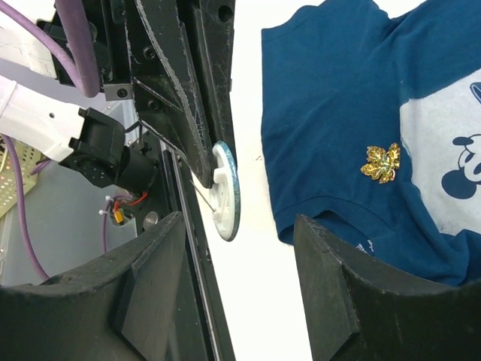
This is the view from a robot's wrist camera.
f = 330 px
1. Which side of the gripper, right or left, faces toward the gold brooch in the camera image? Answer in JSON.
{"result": "right"}
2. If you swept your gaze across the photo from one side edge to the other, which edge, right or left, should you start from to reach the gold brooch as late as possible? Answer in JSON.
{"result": "left"}
